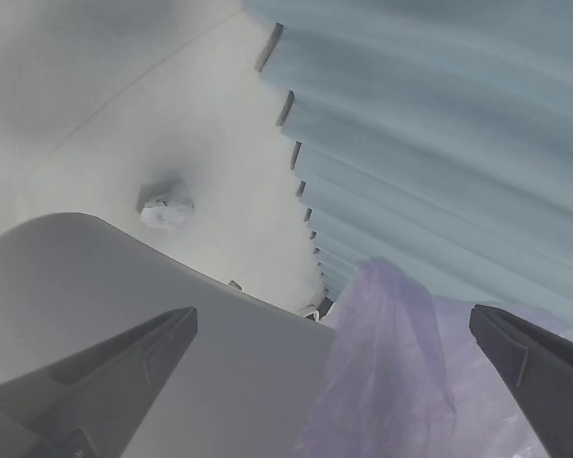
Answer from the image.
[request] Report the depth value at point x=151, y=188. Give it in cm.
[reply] Its depth is about 59.9 centimetres.
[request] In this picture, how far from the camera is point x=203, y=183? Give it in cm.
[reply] The camera is 72.8 centimetres from point x=203, y=183.
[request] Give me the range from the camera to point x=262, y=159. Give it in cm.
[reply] About 88.2 centimetres from the camera.
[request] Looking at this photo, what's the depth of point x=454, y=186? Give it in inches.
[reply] Estimated at 24.1 inches.
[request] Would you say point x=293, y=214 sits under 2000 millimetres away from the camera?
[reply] Yep
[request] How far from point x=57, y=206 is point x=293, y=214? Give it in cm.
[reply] 88.9 centimetres or so.
